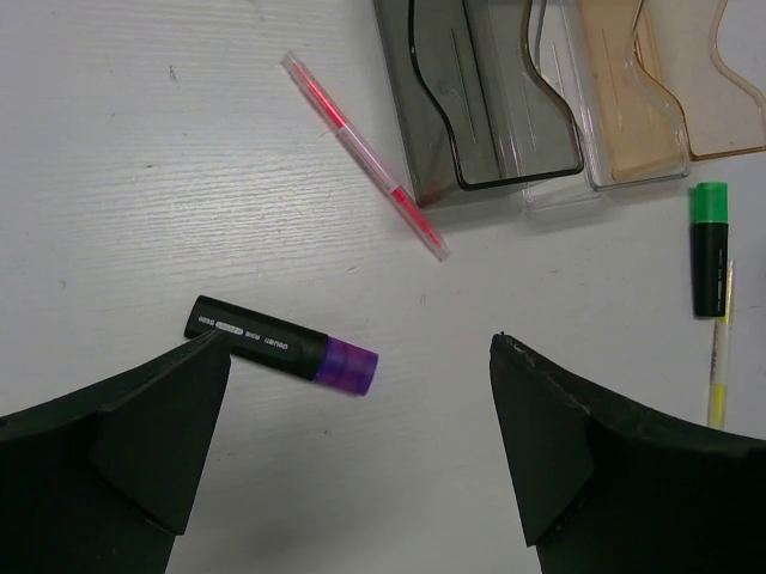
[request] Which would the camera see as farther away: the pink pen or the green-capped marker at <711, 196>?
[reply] the green-capped marker
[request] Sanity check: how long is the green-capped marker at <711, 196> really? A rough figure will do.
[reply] approximately 104 mm
